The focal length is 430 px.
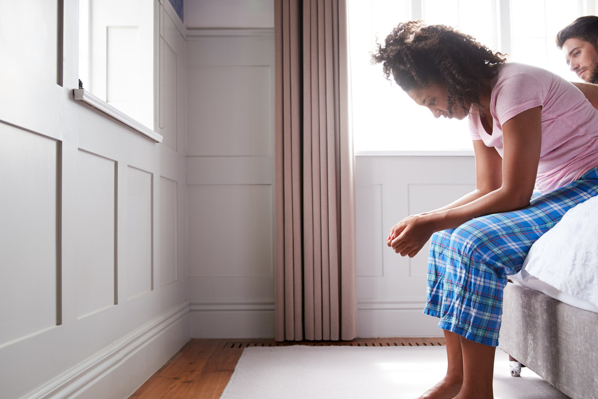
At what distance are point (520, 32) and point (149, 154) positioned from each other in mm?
2225

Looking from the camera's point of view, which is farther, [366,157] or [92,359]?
[366,157]

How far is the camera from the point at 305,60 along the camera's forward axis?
7.35 ft

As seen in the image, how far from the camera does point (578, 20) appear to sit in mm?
1675

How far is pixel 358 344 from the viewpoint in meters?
2.08

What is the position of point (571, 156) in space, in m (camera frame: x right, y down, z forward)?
(0.76, -0.12, 1.18)

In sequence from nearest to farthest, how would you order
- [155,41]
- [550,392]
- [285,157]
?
1. [550,392]
2. [155,41]
3. [285,157]

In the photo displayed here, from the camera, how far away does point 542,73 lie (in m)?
1.14

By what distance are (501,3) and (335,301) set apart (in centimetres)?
195

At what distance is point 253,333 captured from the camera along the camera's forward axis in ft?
7.38

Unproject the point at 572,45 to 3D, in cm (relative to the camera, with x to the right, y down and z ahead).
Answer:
(107, -60, 167)

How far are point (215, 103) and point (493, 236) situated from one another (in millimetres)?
1728

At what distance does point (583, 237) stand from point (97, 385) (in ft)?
4.24

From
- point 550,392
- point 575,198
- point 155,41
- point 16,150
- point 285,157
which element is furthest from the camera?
point 285,157

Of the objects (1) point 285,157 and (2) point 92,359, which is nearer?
(2) point 92,359

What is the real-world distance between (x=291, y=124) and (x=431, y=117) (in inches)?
32.3

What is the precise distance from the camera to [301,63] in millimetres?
2278

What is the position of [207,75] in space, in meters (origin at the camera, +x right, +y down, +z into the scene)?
(-0.50, -0.68, 2.37)

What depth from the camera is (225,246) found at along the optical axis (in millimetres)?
2305

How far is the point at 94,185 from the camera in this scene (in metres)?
1.30

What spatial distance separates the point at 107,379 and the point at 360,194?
4.94ft

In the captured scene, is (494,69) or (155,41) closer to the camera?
(494,69)

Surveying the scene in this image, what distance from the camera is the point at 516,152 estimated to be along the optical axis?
3.55 ft
